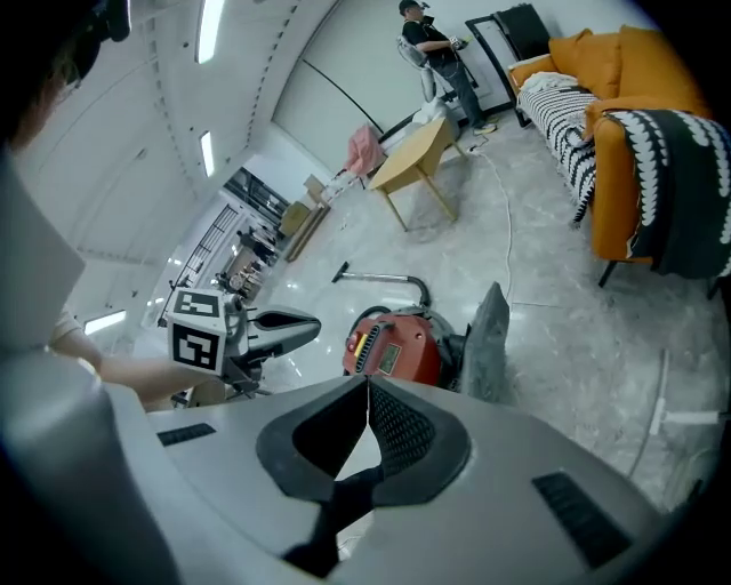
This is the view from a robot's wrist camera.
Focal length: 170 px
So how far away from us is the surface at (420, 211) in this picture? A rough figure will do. Looks like 1.3 m.
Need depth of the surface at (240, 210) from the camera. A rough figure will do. I'd estimate 5.3 m.
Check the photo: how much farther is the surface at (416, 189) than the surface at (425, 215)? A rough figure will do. Around 0.3 m, I think.
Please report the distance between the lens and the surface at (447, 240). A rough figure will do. Roughly 1.0 m.
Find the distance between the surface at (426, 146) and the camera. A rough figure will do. The camera is 0.8 m from the surface at (426, 146).
